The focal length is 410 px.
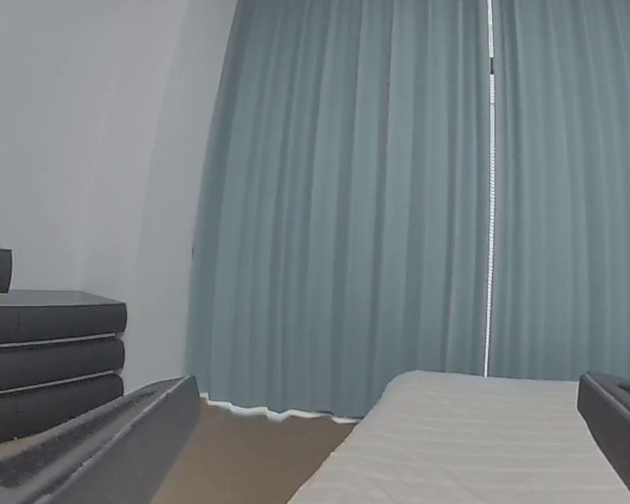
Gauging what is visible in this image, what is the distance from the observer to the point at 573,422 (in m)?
1.002

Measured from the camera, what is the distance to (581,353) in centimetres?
165.2

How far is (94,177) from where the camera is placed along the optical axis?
2165 millimetres

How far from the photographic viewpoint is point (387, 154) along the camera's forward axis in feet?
6.668

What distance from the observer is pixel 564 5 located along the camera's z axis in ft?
5.622

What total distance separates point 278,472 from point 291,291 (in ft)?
2.976

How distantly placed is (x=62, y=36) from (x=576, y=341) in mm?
2920

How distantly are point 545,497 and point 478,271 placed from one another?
4.271ft

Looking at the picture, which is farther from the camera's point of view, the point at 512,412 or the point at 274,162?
the point at 274,162

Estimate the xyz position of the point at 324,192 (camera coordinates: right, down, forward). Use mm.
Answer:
(48, -312, 2149)

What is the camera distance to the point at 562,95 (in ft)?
5.623

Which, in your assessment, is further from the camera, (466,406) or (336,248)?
(336,248)

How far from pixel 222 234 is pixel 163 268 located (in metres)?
0.374

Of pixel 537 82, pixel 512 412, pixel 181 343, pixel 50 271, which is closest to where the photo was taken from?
pixel 512 412

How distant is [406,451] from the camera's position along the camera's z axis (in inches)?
35.82

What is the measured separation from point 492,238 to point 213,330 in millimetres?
1575

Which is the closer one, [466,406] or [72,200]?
[466,406]

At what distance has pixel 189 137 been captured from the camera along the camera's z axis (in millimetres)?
2277

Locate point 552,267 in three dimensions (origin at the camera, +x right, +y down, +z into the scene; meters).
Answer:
(1.091, 0.099, 1.718)

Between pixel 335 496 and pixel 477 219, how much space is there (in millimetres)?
1490

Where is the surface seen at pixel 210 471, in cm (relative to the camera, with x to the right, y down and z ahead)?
(-41.8, 84.8, 153.2)

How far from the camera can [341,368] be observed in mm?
2064

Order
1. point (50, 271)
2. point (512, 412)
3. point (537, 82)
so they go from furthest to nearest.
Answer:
point (50, 271), point (537, 82), point (512, 412)
